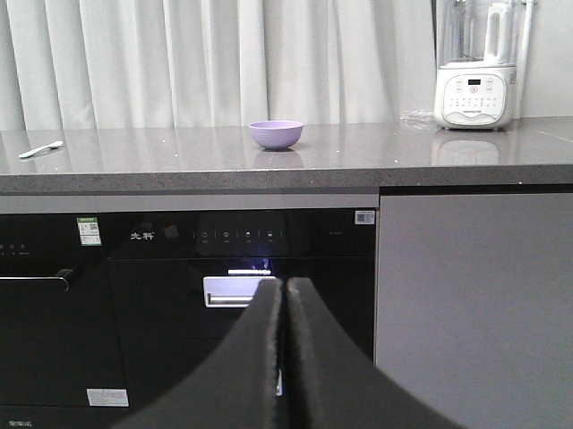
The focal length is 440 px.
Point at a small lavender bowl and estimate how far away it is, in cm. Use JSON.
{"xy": [271, 134], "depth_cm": 101.7}
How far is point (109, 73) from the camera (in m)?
1.48
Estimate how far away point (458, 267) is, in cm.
92.9
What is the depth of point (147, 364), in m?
1.06
